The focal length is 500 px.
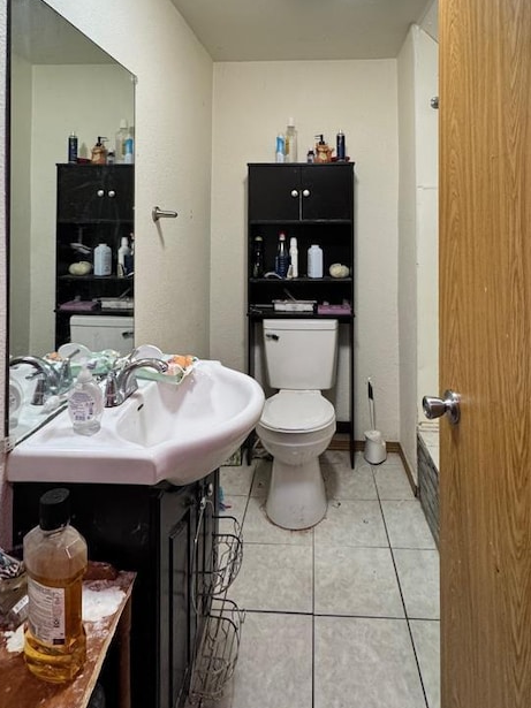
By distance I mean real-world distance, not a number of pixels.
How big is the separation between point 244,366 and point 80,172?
1.86 m

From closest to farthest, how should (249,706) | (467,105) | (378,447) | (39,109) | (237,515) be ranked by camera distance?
(467,105)
(39,109)
(249,706)
(237,515)
(378,447)

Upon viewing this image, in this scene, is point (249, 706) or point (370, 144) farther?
point (370, 144)

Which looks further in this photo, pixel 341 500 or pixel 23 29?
pixel 341 500

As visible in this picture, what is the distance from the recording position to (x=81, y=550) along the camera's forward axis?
81cm

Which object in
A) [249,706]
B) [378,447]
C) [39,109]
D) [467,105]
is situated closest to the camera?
[467,105]

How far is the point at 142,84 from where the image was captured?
1.71 meters

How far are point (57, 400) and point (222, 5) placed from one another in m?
1.83

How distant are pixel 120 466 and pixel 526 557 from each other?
27.2 inches

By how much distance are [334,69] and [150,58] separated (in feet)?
4.40

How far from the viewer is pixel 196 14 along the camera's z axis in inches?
83.2

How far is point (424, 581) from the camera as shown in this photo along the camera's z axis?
190cm

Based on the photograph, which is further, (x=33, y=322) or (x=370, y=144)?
(x=370, y=144)

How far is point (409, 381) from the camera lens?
102 inches

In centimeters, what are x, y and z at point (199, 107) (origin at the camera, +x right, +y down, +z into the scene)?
(-34, -129, 250)

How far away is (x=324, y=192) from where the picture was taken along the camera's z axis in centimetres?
265

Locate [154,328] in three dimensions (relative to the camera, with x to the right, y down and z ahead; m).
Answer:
(-0.44, -0.11, 1.98)

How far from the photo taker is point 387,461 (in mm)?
2887

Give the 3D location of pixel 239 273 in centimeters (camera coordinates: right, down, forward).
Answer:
(-16, -49, 296)

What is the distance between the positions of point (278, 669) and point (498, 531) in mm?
1018

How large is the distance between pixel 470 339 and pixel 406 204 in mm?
1858

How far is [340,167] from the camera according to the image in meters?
2.62

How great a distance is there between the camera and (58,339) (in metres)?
1.31
